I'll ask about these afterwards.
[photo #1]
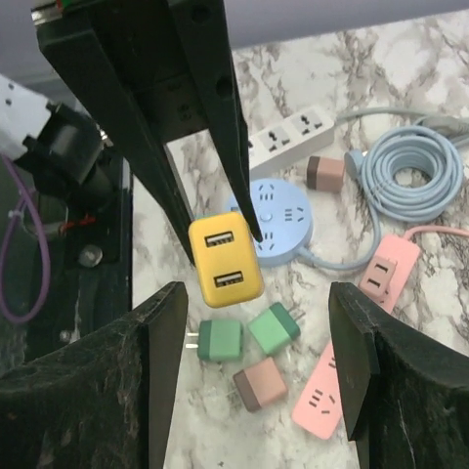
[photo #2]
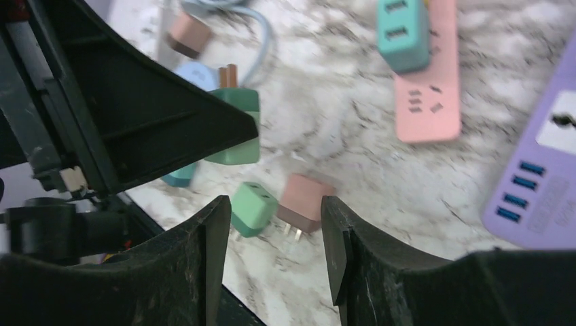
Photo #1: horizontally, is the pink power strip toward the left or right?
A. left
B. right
B. right
